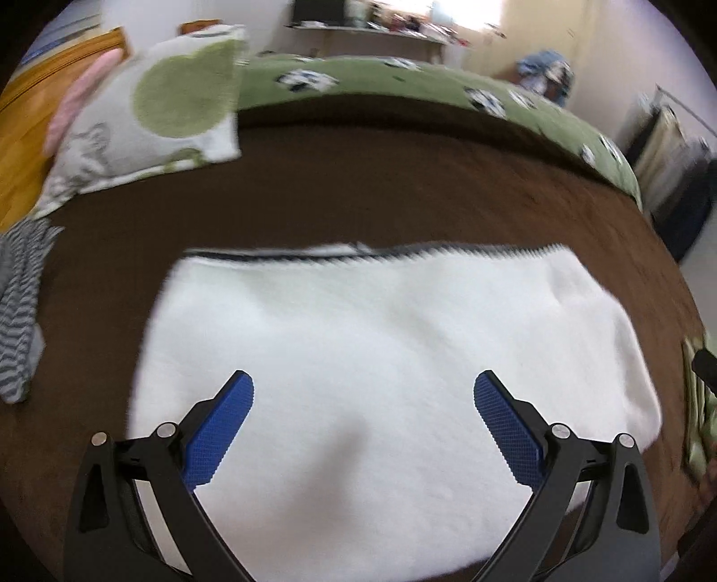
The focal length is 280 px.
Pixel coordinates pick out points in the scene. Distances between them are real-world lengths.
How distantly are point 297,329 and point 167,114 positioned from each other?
498 millimetres

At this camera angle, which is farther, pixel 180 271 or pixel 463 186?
pixel 463 186

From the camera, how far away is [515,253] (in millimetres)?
294

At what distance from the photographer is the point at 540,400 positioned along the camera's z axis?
18.4 cm

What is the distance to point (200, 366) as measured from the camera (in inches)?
6.85

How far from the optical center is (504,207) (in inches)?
15.10

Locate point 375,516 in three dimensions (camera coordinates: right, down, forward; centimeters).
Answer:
(0.9, 13.9, 13.3)

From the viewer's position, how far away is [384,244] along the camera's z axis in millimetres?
300

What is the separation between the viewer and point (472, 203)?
37.3 cm

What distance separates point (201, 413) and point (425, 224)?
314 mm

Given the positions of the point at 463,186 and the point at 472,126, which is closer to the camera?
the point at 463,186

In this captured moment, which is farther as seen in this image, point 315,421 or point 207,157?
point 207,157

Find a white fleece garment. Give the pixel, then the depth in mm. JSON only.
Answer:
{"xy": [385, 366], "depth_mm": 202}

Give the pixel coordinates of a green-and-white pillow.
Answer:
[157, 112]

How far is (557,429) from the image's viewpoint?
6.4 centimetres

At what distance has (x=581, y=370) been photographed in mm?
203

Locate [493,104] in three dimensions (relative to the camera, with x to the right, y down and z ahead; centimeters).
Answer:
(30.6, -44.3, 46.6)

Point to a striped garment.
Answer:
[19,313]

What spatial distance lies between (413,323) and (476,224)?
20.1cm

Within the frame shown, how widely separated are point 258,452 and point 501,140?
73.1 centimetres

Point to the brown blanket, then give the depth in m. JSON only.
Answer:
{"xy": [403, 178], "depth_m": 0.392}
